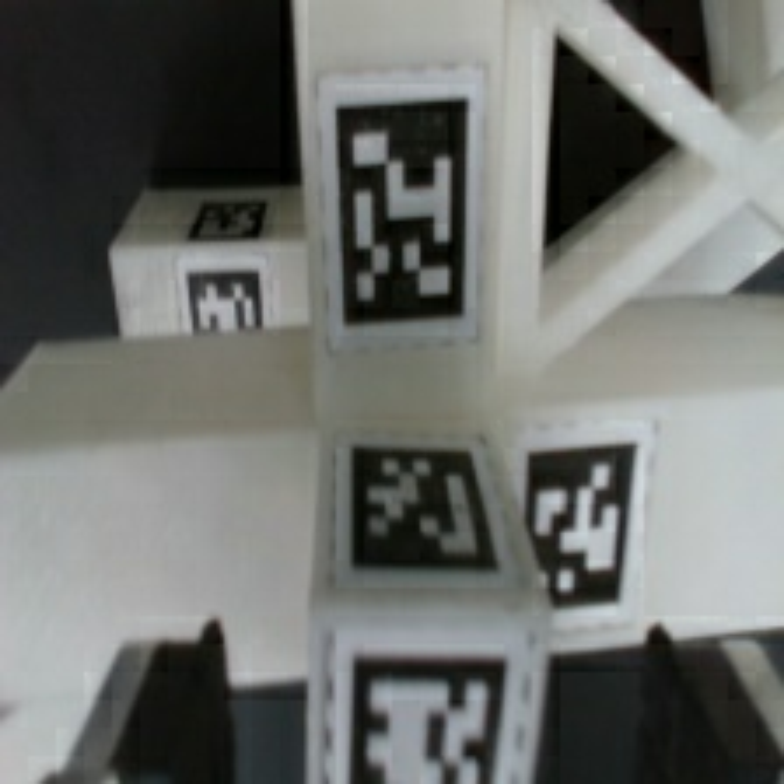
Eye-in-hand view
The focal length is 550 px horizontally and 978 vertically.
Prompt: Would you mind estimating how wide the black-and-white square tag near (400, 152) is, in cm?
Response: The black-and-white square tag near (400, 152): about 2.4 cm.

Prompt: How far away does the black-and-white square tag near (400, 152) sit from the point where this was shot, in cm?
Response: 8.6 cm, roughly.

